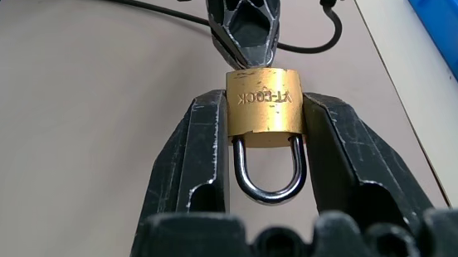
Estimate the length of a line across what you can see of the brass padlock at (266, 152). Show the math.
Physical span ≈ 3.9 cm
Edges: (263, 68), (269, 203)
Span in pixels = √((269 - 263)² + (203 - 68)²) = 135 px
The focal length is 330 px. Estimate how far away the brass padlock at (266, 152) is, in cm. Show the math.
Depth = focal length · physical span / span in pixels = 330 · 3.9 / 135 = 9.5 cm
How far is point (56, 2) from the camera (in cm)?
26.2
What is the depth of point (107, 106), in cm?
22.3
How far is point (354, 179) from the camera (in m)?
0.062
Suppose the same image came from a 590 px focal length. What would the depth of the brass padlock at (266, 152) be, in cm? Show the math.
Depth = focal length · physical span / span in pixels = 590 · 3.9 / 135 = 17.0 cm
